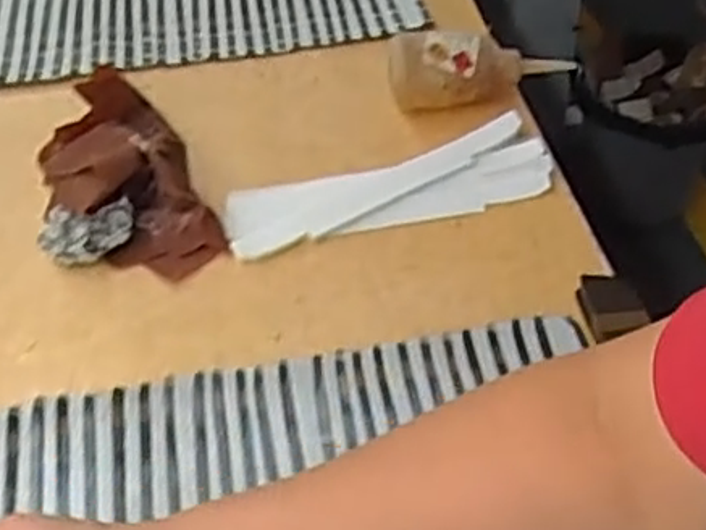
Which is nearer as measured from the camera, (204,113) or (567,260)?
(567,260)

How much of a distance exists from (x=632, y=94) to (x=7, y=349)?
3.865 feet

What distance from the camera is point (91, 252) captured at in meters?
0.750

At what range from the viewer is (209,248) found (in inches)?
29.63

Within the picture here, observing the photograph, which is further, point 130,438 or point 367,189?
point 367,189

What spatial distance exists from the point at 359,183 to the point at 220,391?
205 millimetres

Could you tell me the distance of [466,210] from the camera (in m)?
0.771

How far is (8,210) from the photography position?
2.645ft

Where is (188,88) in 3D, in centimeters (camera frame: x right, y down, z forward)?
(-14.3, -15.5, 87.3)

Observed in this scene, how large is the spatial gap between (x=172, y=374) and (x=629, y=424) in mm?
380

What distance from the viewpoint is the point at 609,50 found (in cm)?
157.4

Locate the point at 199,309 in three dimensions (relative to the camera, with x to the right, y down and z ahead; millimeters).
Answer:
(-109, 31, 727)

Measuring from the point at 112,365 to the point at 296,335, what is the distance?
0.125 meters

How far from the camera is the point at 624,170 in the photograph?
1545mm

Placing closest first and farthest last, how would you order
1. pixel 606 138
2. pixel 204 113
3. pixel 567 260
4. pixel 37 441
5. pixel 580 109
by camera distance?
pixel 37 441, pixel 567 260, pixel 204 113, pixel 606 138, pixel 580 109

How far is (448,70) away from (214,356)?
30.9 centimetres

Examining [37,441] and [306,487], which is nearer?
[306,487]

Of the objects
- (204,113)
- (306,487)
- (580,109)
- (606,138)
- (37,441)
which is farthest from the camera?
(580,109)

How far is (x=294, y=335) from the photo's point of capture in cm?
70.7

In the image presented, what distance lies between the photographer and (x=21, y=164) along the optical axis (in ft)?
2.734

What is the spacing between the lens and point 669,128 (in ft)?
4.943

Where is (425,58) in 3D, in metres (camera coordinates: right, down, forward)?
(0.060, -0.171, 0.809)

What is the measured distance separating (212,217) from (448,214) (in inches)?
7.13
